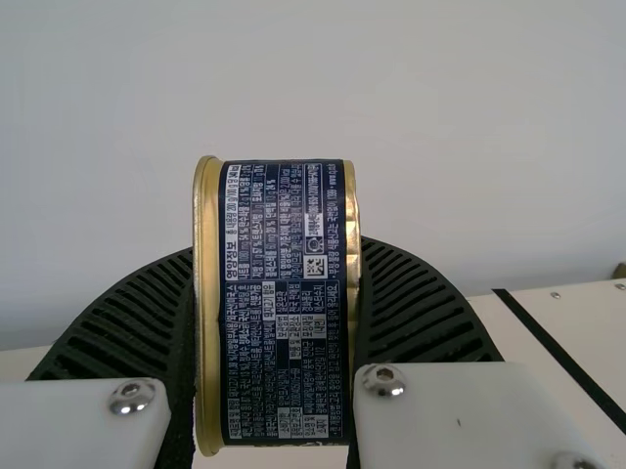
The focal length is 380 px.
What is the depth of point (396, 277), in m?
0.103
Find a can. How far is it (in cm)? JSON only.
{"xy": [277, 232], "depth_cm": 10.3}
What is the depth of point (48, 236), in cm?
42.5
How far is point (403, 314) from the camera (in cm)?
9.0
